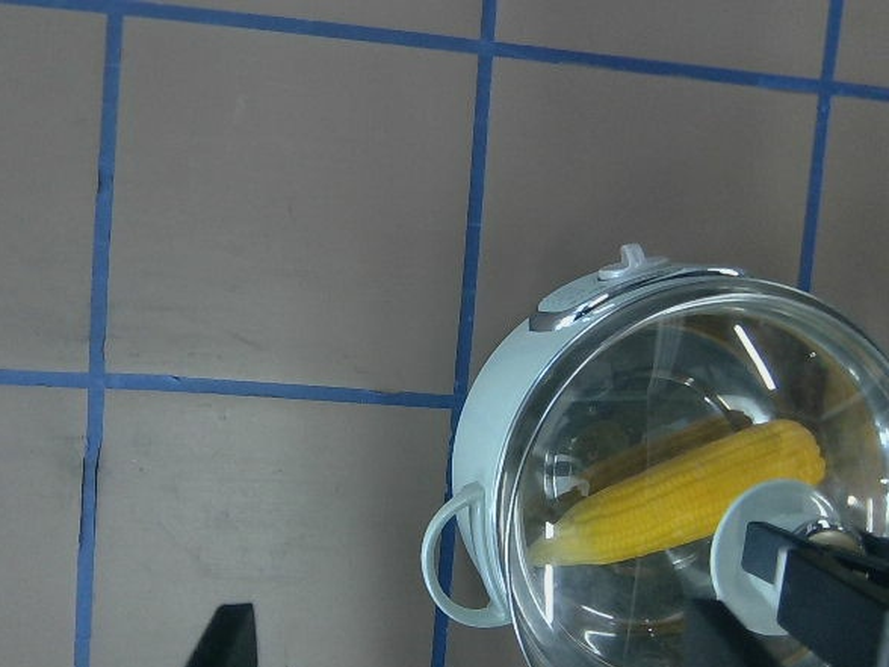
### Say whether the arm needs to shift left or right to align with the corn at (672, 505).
Looks like right.

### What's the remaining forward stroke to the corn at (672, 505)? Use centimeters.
I'd say 23.4 centimeters.

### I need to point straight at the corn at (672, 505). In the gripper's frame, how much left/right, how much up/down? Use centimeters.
You'd move 13.7 centimeters to the right and 4.8 centimeters down.

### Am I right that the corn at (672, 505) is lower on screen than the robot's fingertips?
No.

